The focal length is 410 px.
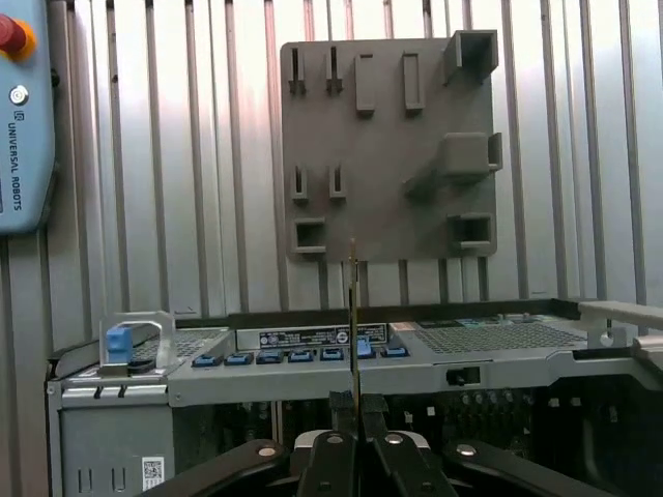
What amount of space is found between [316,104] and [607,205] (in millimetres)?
308

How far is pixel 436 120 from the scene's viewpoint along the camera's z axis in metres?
0.401

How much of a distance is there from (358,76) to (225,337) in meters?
0.271

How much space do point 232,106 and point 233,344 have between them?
9.17 inches

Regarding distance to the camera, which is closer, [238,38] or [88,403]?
[88,403]

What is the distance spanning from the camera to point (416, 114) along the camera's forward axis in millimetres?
401

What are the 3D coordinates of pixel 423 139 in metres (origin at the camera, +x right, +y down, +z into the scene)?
(0.091, -0.113, 0.401)

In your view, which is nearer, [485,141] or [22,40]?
[485,141]

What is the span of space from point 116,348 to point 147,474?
0.077 m

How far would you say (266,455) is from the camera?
0.104m

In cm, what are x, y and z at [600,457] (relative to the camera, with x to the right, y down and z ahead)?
(24.7, 18.5, 37.0)

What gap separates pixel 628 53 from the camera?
41.0 cm

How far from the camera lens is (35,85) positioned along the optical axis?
0.368m

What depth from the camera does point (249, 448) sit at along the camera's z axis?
0.107m

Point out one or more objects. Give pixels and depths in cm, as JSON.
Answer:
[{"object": "case wall", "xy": [466, 357], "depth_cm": 24.7}]

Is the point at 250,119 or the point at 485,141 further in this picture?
the point at 250,119

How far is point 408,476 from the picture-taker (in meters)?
0.092

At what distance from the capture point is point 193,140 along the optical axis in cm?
40.7
